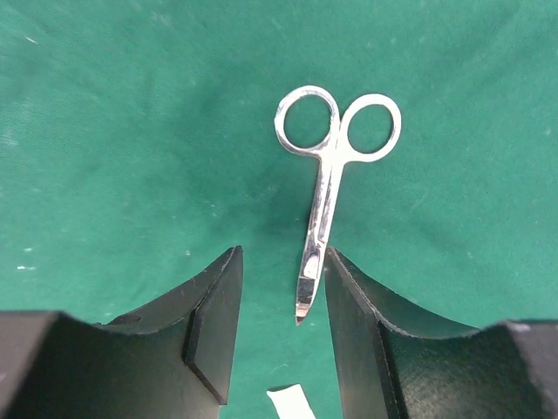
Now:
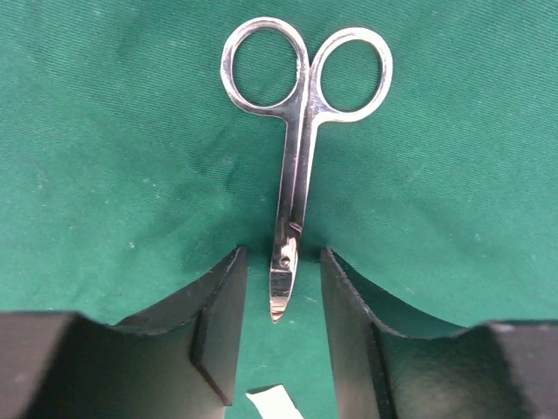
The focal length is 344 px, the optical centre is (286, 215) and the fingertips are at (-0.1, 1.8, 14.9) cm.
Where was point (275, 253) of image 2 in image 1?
[303, 263]
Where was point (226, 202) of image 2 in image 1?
[268, 221]
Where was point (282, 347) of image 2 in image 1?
[303, 348]
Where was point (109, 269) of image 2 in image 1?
[166, 272]
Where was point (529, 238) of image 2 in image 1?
[512, 257]
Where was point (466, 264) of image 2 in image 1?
[460, 279]
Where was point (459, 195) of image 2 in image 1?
[453, 220]
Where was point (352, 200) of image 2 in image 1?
[368, 221]
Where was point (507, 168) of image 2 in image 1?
[491, 200]
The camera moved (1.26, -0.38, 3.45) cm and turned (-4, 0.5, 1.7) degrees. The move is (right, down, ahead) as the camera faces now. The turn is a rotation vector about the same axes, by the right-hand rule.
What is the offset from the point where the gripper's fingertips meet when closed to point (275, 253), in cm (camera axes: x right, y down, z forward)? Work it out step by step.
In image 1: (303, 263)
Lens distortion: small
Without the rotation = (303, 263) rotated by (4, -0.5, -1.7) degrees = (301, 238)
Disparity in x = 301 - 275 = 26 px
Pixels from centre = 301 - 286 = 15 px
Depth = (focal length · move right - pixels from centre · move ahead) / disparity = (344 · 1.26 - 15 · 3.45) / 26 = (433.44 - 51.75) / 26 = 381.69 / 26 = 14.7 cm
Right of the camera = (x - centre x) · depth / focal length = (275 - 286) · 14.7 / 344 = -0.5 cm
Down from the camera = (y - centre y) · depth / focal length = (253 - 215) · 14.7 / 344 = 1.6 cm
Offset = (right, down, depth) - fingertips = (-0.5, 1.6, 14.7) - (-0.1, 1.8, 14.9) = (-0.4, -0.2, -0.2) cm
Between the fingers? yes
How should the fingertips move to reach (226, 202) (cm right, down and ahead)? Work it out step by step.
In image 1: (268, 221)
Lens distortion: small
Without the rotation = (268, 221) rotated by (4, -0.5, -1.7) degrees = (265, 198)
Disparity in x = 265 - 226 = 39 px
Pixels from centre = 265 - 286 = -21 px
Depth = (focal length · move right - pixels from centre · move ahead) / disparity = (344 · 1.26 - (-21) · 3.45) / 39 = (433.44 - (-72.45)) / 39 = 505.89 / 39 = 13.0 cm
Right of the camera = (x - centre x) · depth / focal length = (226 - 286) · 13.0 / 344 = -2.3 cm
Down from the camera = (y - centre y) · depth / focal length = (202 - 215) · 13.0 / 344 = -0.5 cm
Offset = (right, down, depth) - fingertips = (-2.3, -0.5, 13.0) - (-0.1, 1.8, 14.9) = (-2.2, -2.3, -1.9) cm
Between the fingers? no
